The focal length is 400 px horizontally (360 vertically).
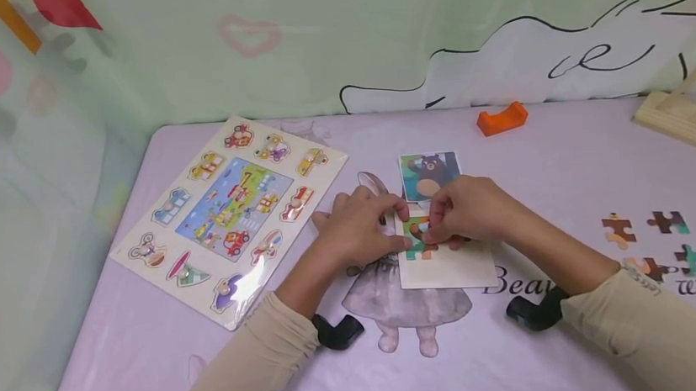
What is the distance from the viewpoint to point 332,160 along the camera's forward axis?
1.929ft

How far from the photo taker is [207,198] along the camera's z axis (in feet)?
1.915

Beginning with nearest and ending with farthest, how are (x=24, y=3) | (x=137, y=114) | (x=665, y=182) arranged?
(x=24, y=3)
(x=665, y=182)
(x=137, y=114)

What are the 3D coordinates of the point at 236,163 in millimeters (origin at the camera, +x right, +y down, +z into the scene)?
(-172, -55, 607)

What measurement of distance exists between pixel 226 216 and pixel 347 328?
23.6cm

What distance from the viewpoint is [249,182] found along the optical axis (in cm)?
58.8

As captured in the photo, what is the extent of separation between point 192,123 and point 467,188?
1.533ft

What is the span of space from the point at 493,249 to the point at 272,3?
0.408 meters

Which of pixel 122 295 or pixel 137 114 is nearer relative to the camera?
pixel 122 295

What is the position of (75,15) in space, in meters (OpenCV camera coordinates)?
(-0.331, -0.241, 0.450)

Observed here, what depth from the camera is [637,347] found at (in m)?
0.354

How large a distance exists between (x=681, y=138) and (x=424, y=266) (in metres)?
0.392

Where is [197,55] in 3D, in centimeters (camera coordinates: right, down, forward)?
(-20.3, -20.8, 51.5)

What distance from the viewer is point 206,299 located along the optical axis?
0.510 metres

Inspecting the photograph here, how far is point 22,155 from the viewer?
41.9 cm

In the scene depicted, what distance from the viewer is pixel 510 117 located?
1.888 feet

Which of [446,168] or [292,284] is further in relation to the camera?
[446,168]

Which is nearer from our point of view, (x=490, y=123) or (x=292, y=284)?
(x=292, y=284)

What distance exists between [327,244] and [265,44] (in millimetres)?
289

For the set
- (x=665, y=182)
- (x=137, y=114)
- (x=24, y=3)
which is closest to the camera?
(x=24, y=3)

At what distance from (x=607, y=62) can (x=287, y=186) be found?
1.499ft

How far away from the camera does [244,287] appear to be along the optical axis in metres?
0.512

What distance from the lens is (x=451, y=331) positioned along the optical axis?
46.9 cm
